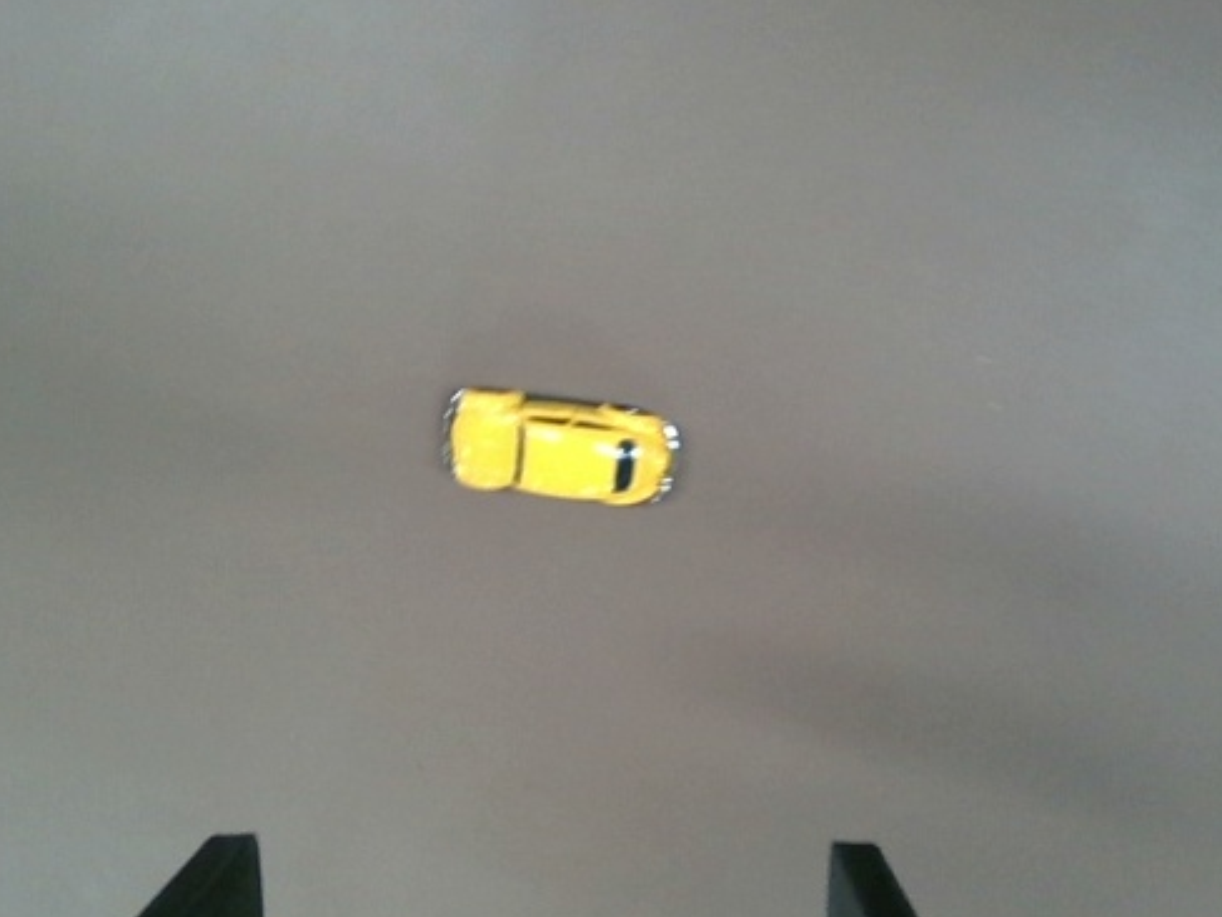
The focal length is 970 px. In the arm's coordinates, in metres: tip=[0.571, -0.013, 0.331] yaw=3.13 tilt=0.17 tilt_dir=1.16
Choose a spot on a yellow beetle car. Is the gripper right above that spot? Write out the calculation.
Yellow beetle car: pixel (574, 449)
Going straight down, the gripper lands at: (629, 466)
Offset right in the picture: about -0.025 m
Offset up in the picture: about 0.009 m
Picture right, in the arm's axes = (cos(yaw), sin(yaw)) = (cos(3.13), sin(3.13)) = (-1.000, 0.012)
Picture up, in the arm's axes = (-sin(yaw), cos(yaw)) = (-0.012, -1.000)
Move = offset right * picture right + offset up * picture up = -0.025 * (-1.000, 0.012) + 0.009 * (-0.012, -1.000) = (0.025, -0.009) m
Target = tip + move = (0.571, -0.013) + (0.025, -0.009) = (0.596, -0.022) m
Length of the move = sqrt(0.025^2 + (-0.009)^2) = 0.027 m
Lined up (within 0.02 m)? 0.027 >= 0.02, so no
